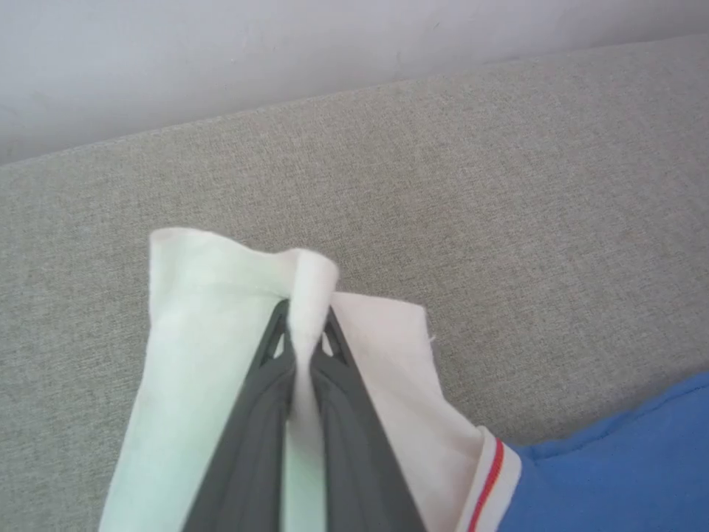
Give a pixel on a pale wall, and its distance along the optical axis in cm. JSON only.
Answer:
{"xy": [215, 74], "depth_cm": 29.5}

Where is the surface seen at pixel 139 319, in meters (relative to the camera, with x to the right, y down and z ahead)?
(-0.098, 0.025, 0.157)

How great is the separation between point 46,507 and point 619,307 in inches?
10.56

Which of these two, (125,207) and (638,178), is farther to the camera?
(638,178)

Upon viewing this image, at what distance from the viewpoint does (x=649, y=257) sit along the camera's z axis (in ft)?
0.657

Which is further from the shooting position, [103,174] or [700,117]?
[700,117]

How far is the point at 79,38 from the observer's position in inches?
8.99

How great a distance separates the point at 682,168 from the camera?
0.736 feet

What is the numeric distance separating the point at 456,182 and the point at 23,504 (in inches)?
9.66

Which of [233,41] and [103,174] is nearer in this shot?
[103,174]

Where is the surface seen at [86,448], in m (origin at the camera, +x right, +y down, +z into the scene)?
(-0.109, 0.075, 0.137)

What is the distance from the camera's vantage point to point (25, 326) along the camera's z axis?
14.9 cm

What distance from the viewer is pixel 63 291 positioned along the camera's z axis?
0.156 metres

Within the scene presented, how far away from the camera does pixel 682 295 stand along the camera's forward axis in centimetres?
19.6

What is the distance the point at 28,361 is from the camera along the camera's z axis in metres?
0.144

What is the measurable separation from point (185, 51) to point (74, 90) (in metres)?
0.100

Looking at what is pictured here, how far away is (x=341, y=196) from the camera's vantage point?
0.631 feet
